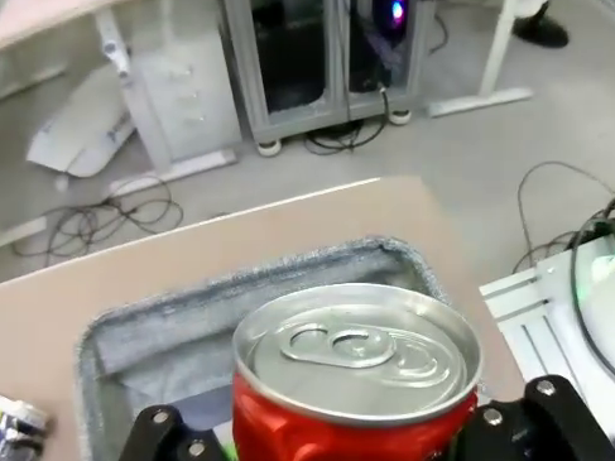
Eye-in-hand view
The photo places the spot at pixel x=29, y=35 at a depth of 92.2 cm.
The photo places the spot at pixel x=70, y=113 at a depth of 165.2 cm.
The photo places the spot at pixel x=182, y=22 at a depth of 123.3 cm.
